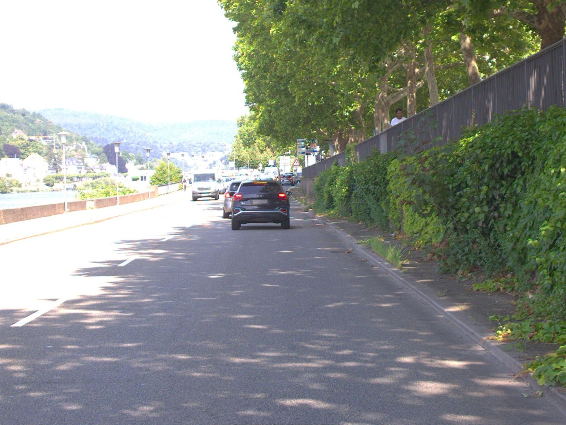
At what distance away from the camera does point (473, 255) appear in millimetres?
15999

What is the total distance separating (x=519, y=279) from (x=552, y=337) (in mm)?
5003

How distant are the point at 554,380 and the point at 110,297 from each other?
8.57m

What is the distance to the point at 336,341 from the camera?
1125 cm

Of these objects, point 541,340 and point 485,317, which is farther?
point 485,317

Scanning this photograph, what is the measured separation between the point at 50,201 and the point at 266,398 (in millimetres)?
52361

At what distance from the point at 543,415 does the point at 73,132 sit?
176 feet

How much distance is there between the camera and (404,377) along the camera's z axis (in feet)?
30.3

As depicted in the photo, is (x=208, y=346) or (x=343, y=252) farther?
(x=343, y=252)

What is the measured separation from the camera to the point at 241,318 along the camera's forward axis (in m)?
13.2

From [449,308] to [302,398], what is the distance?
526 cm

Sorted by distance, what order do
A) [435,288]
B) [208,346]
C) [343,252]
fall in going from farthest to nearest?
[343,252] → [435,288] → [208,346]

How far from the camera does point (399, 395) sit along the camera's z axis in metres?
8.48

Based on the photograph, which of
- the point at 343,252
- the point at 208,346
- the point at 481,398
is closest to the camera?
the point at 481,398

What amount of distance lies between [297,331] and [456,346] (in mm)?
1787

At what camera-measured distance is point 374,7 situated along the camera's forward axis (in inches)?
1037

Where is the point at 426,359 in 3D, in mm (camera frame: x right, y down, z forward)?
(1200, 1218, 10117)

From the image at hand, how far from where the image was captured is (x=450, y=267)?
1680 cm

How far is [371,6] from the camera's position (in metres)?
26.1

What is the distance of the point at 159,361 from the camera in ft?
33.3

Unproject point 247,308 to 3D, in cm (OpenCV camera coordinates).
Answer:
(-41, 112, 1428)

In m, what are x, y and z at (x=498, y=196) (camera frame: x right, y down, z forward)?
(2.57, -0.19, 14.46)

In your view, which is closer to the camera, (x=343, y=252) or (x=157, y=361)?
(x=157, y=361)
